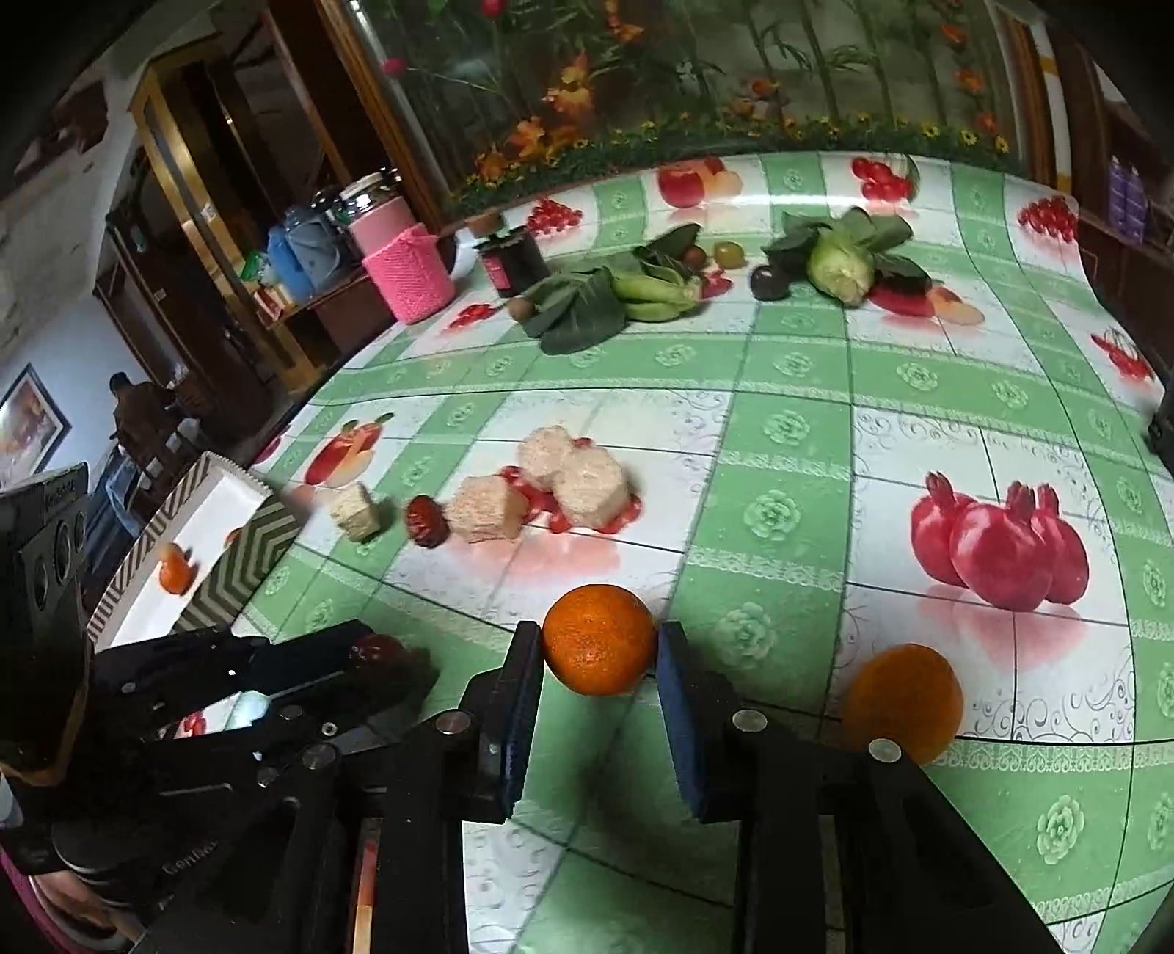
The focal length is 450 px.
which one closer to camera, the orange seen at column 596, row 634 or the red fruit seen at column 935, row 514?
the orange
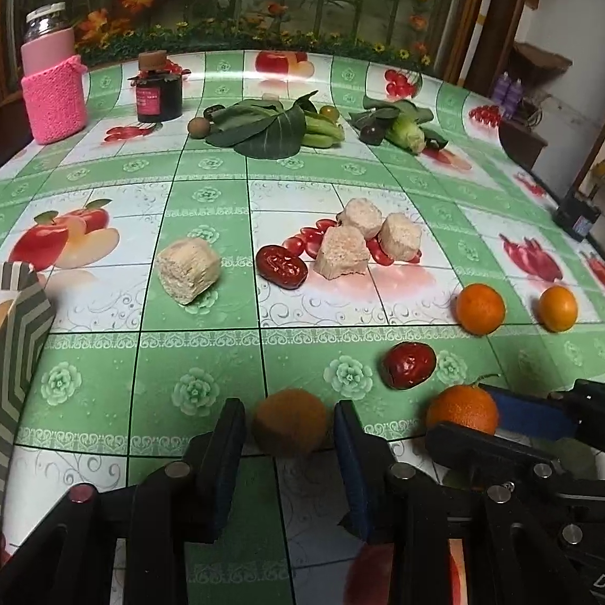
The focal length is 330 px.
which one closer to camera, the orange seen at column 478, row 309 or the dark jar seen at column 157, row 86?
the orange
